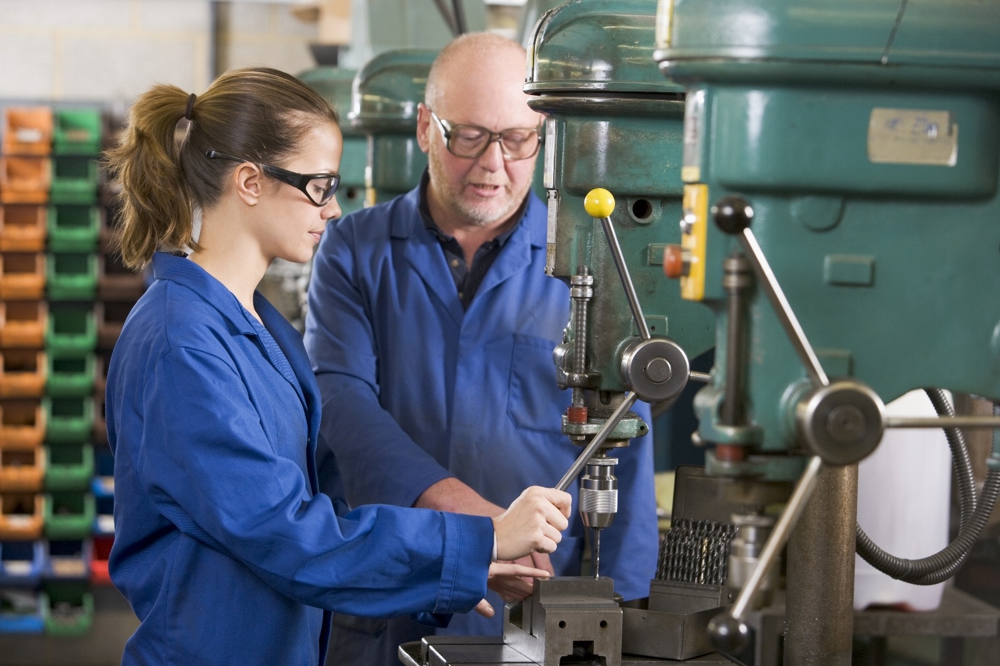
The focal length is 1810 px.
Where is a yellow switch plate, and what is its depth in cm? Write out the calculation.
Position in the image: (695, 241)
Edge pixels: (693, 300), (697, 184)
Size in pixels = √((697 - 693)² + (300 - 184)²) = 116 px
Physical size ≈ 13.7 cm
Distance = focal length × physical size / size in pixels = 1810 × 13.7 / 116 = 213.8 cm
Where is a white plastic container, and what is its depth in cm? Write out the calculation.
Position in the image: (904, 506)
Edge pixels: (892, 604), (920, 390)
Size in pixels = √((920 - 892)² + (604 - 390)²) = 216 px
Physical size ≈ 35.8 cm
Distance = focal length × physical size / size in pixels = 1810 × 35.8 / 216 = 300.0 cm
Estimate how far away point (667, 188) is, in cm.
259.2
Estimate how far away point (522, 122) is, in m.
3.21
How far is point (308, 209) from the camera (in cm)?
265.1
